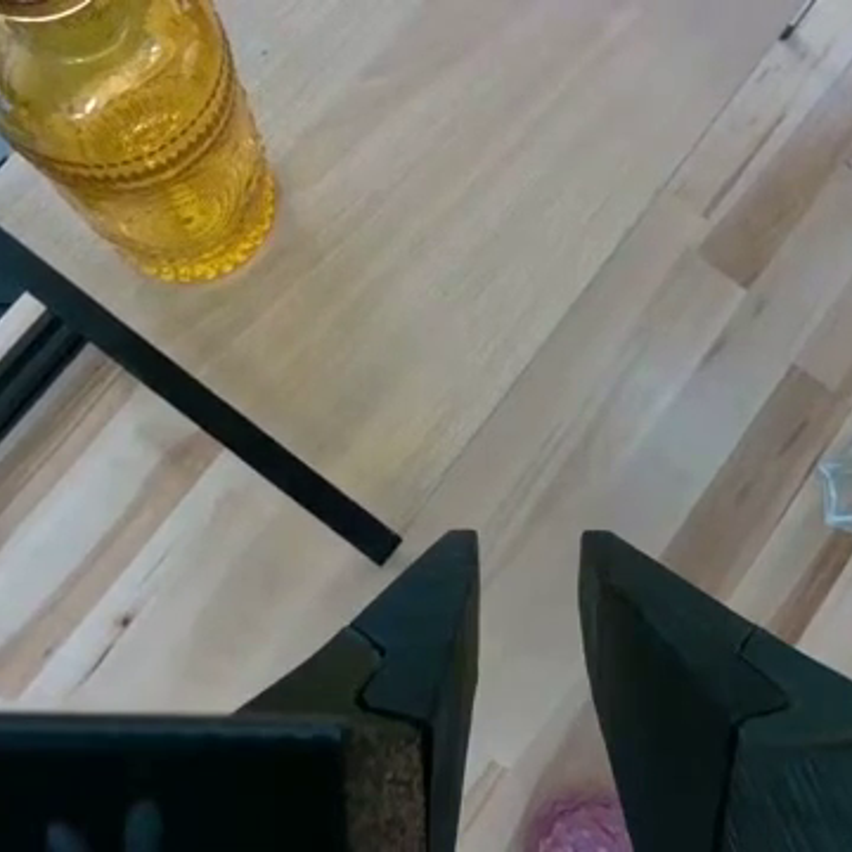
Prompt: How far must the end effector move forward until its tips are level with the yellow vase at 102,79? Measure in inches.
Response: 4.1 in

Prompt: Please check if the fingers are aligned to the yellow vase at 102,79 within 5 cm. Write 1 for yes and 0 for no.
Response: 0

